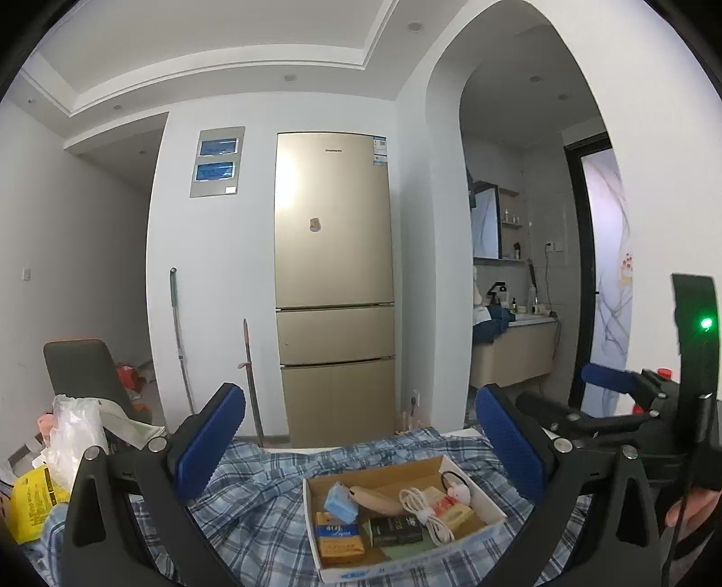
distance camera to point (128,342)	2.44 metres
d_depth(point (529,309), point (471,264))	0.45 metres
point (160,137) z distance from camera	1.62 metres
